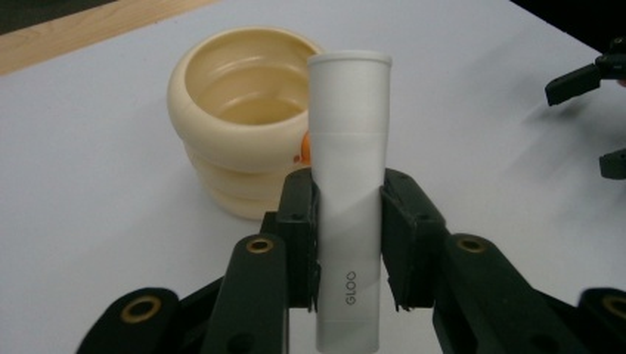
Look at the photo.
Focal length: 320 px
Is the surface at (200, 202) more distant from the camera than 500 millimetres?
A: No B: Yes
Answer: A
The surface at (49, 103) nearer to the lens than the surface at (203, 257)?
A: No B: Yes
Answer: A
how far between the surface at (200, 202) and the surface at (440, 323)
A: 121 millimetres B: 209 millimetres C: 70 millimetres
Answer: B
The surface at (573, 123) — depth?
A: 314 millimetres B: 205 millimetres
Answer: A
